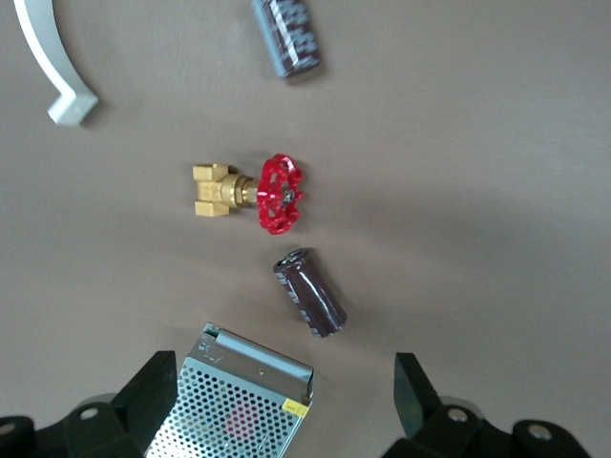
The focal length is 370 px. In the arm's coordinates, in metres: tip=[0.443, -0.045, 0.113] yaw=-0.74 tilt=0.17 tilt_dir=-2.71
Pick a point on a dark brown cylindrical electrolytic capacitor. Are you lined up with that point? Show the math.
Dark brown cylindrical electrolytic capacitor: pixel (298, 272)
Spot straight below the gripper: (302, 289)
Offset right in the image ≈ -0.003 m
Offset up in the image ≈ 0.012 m
Image right, in the arm's axes = (cos(yaw), sin(yaw)) = (cos(-0.74), sin(-0.74)) = (0.738, -0.674)
Image up, in the arm's axes = (-sin(yaw), cos(yaw)) = (0.674, 0.738)
Move = offset right · image right + offset up · image up = -0.003 · (0.738, -0.674) + 0.012 · (0.674, 0.738) = (0.006, 0.011) m
Target = tip + move = (0.443, -0.045) + (0.006, 0.011) = (0.449, -0.034) m
Length of the move = √(0.006² + 0.011²) = 0.013 m
Lined up (within 0.02 m)? 0.013 < 0.02, so yes
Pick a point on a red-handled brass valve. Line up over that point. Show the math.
Red-handled brass valve: pixel (223, 190)
Spot straight below the gripper: (302, 289)
Offset right in the image ≈ -0.051 m
Offset up in the image ≈ 0.070 m
Image right, in the arm's axes = (cos(yaw), sin(yaw)) = (cos(-0.74), sin(-0.74)) = (0.738, -0.674)
Image up, in the arm's axes = (-sin(yaw), cos(yaw)) = (0.674, 0.738)
Move = offset right · image right + offset up · image up = -0.051 · (0.738, -0.674) + 0.070 · (0.674, 0.738) = (0.010, 0.086) m
Target = tip + move = (0.443, -0.045) + (0.010, 0.086) = (0.453, 0.041) m
Length of the move = √(0.010² + 0.086²) = 0.087 m
Lined up before moving (within 0.02 m)? 0.087 ≥ 0.02, so no
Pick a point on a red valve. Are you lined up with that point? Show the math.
Red valve: pixel (279, 195)
Spot straight below the gripper: (302, 289)
Offset right in the image ≈ -0.012 m
Offset up in the image ≈ 0.068 m
Image right, in the arm's axes = (cos(yaw), sin(yaw)) = (cos(-0.74), sin(-0.74)) = (0.738, -0.674)
Image up, in the arm's axes = (-sin(yaw), cos(yaw)) = (0.674, 0.738)
Move = offset right · image right + offset up · image up = -0.012 · (0.738, -0.674) + 0.068 · (0.674, 0.738) = (0.037, 0.058) m
Target = tip + move = (0.443, -0.045) + (0.037, 0.058) = (0.480, 0.013) m
Length of the move = √(0.037² + 0.058²) = 0.069 m
Lined up (within 0.02 m)? 0.069 ≥ 0.02, so no
